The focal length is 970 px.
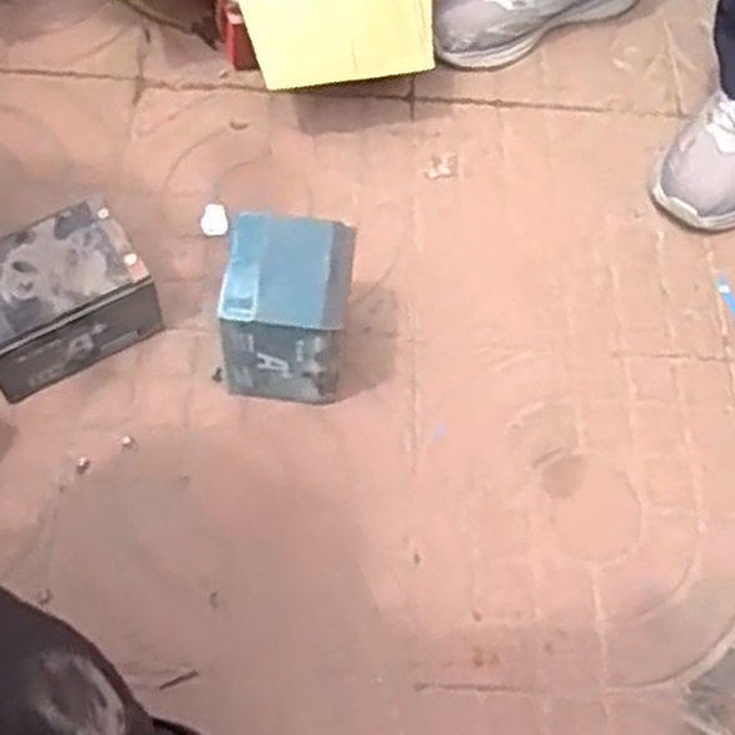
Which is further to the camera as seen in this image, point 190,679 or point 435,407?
point 435,407

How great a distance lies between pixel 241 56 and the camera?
1.032 metres

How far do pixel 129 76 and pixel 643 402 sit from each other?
2.070 feet

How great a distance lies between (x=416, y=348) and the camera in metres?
0.915

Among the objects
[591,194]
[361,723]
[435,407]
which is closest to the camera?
[361,723]

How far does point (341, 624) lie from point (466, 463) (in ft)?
0.581

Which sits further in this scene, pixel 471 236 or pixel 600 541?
pixel 471 236

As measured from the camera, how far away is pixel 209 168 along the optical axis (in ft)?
3.246

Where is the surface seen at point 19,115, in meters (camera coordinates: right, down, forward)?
(-0.365, -0.266, 0.990)

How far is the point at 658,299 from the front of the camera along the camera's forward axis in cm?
95.7

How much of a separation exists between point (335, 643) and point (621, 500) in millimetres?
276

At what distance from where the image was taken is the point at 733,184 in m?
0.970

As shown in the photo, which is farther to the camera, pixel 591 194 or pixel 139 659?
pixel 591 194

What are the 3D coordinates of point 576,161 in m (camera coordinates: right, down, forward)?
(0.221, -0.221, 1.017)

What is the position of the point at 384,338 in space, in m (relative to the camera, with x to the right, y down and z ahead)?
(0.016, -0.029, 0.914)

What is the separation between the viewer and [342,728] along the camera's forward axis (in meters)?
0.769

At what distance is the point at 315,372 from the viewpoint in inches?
32.12

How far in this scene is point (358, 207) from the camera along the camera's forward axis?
97.4 centimetres

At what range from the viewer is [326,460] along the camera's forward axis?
86.6 centimetres

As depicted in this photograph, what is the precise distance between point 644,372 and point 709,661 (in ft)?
0.834

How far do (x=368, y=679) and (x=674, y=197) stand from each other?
55.0cm

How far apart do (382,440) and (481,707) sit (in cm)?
23.0

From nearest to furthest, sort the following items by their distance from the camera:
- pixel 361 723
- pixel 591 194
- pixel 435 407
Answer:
pixel 361 723
pixel 435 407
pixel 591 194
